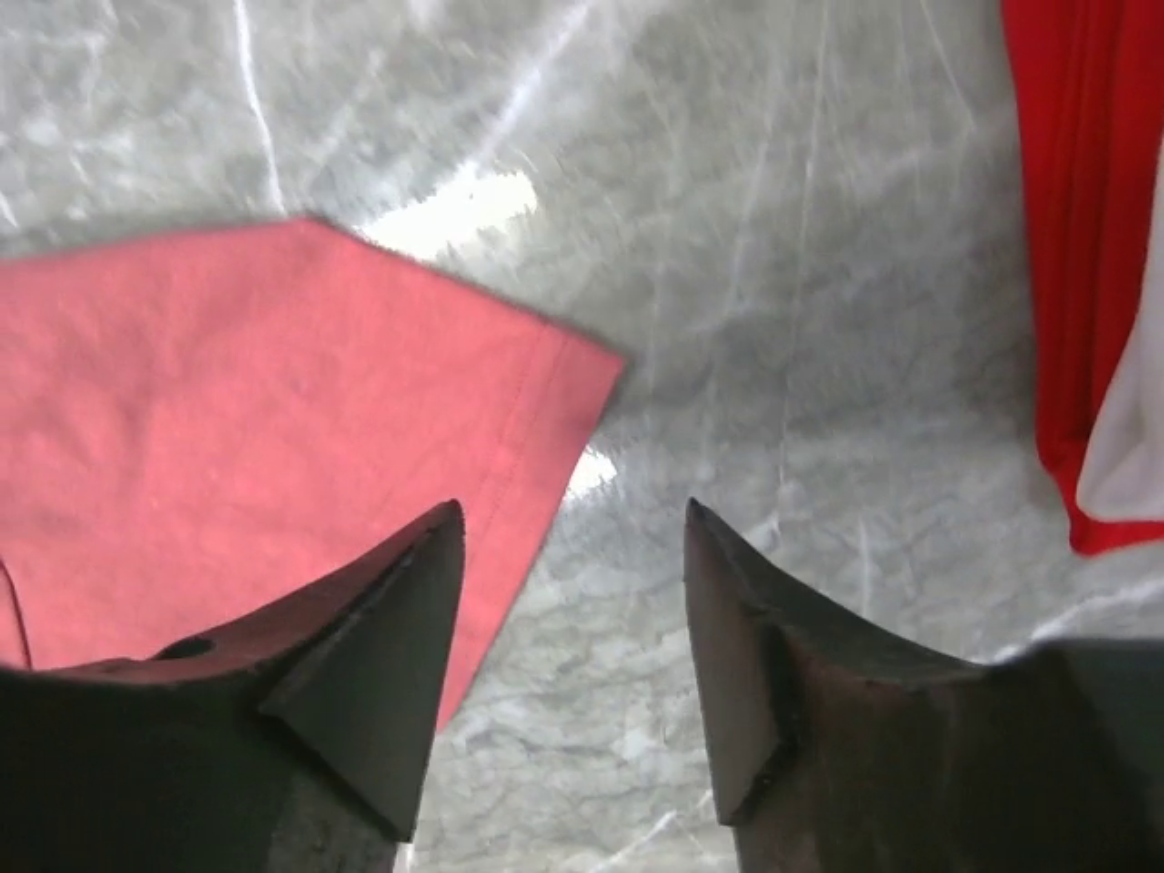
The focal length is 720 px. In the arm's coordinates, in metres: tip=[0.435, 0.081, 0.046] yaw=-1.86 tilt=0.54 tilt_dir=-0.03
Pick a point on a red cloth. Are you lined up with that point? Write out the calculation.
Red cloth: pixel (237, 404)
Where the gripper would land: (597, 461)
Gap right in the picture ~ -0.096 m
Gap up in the picture ~ 0.011 m
Picture right, in the arm's axes = (cos(yaw), sin(yaw)) = (cos(-1.86), sin(-1.86)) = (-0.285, -0.958)
Picture up, in the arm's axes = (-sin(yaw), cos(yaw)) = (0.958, -0.285)
Move = gap right * picture right + gap up * picture up = -0.096 * (-0.285, -0.958) + 0.011 * (0.958, -0.285) = (0.038, 0.089) m
Goal = tip + move = (0.435, 0.081) + (0.038, 0.089) = (0.473, 0.170) m
Length of the move = sqrt(0.038**2 + 0.089**2) = 0.097 m
Lined up (within 0.02 m)? 0.097 >= 0.02, so no
